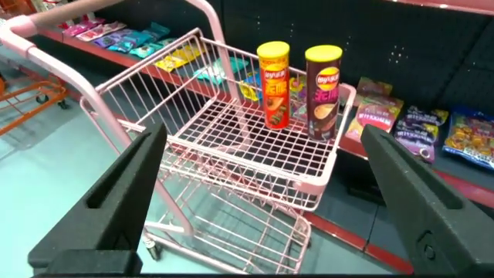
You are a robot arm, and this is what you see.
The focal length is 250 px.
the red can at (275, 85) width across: 6.2 centimeters.
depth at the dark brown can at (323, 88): 50.9 centimeters.
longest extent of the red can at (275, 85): 21.0 centimeters.
